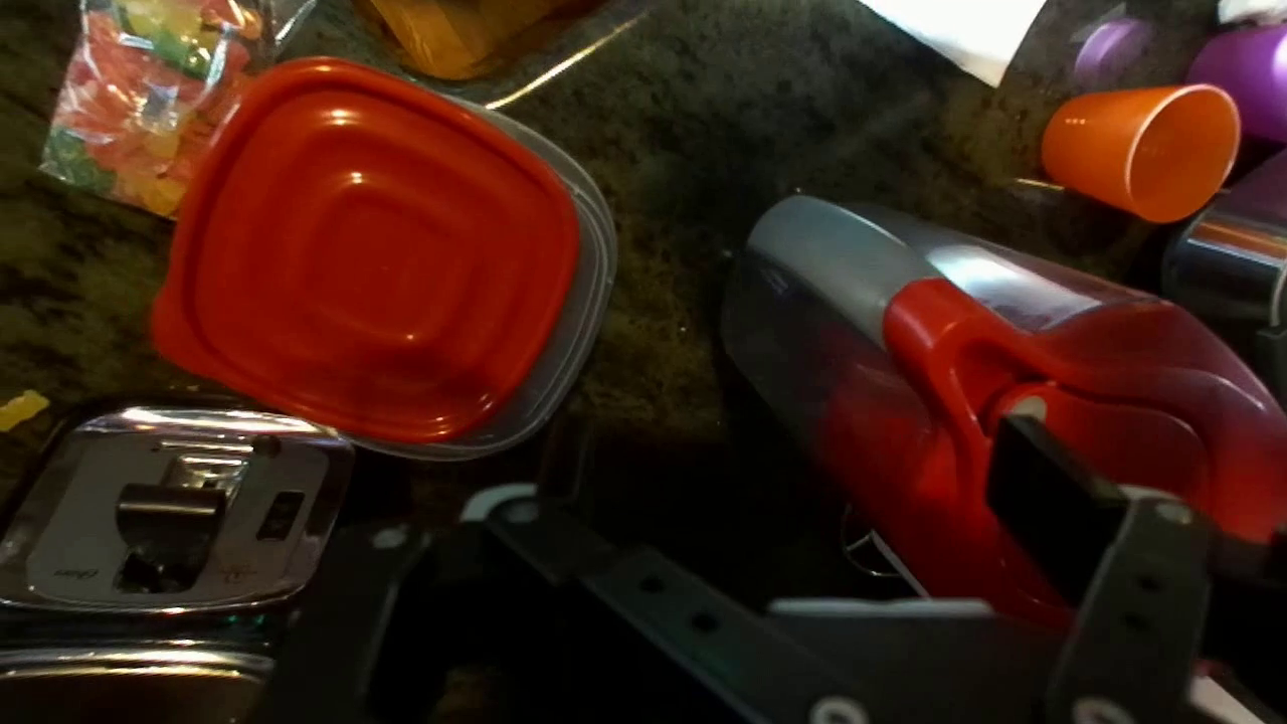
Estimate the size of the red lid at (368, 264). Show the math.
Physical size: about 15.3 cm
Opposite edges: (302, 416), (441, 97)
Apparent size = sqrt((441 - 302)^2 + (416 - 97)^2) = 348 px
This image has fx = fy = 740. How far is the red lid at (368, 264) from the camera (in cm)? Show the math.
Distance from the camera = focal length * physical size / apparent size = 740 * 15.3 / 348 = 32.5 cm
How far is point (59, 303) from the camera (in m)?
0.381
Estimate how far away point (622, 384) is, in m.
0.484
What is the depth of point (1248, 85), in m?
0.470
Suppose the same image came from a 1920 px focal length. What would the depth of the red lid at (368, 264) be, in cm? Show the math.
Distance from the camera = focal length * physical size / apparent size = 1920 * 15.3 / 348 = 84.4 cm
